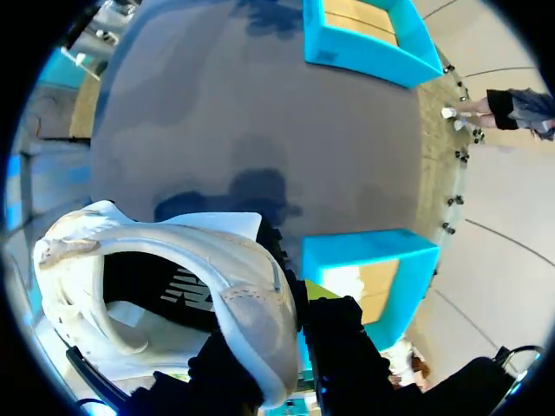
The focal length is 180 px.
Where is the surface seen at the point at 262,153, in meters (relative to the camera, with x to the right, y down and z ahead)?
(-0.056, -0.120, 0.353)

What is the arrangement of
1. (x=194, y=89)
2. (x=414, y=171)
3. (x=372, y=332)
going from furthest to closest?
(x=372, y=332)
(x=414, y=171)
(x=194, y=89)

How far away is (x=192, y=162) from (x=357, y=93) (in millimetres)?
403

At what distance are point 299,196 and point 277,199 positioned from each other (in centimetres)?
4.8

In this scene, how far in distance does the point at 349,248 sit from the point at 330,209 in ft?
0.330

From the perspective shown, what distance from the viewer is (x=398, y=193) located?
0.414 m

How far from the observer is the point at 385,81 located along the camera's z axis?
0.331 metres

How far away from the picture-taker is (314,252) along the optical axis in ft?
1.095

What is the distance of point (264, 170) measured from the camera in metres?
0.362

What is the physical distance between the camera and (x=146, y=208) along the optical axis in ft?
1.134

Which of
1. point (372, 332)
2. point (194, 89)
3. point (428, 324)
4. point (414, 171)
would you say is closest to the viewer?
point (194, 89)

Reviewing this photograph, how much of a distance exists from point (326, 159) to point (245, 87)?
23.5cm

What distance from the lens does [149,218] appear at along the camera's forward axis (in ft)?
1.157

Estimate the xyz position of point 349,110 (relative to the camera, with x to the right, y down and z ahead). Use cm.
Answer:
(13.2, -22.9, 34.7)

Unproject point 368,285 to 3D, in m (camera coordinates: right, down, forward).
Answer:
(0.229, 0.212, 0.471)

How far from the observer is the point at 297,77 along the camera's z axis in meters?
0.316

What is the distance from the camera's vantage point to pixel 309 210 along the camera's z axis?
0.396m

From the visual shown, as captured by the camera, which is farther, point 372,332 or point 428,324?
point 428,324

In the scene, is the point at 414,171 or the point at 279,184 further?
the point at 414,171

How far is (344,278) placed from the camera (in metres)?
0.451

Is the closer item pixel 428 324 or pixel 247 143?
pixel 247 143

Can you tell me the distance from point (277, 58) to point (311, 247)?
1.387 feet

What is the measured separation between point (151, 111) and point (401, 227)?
2.344 ft
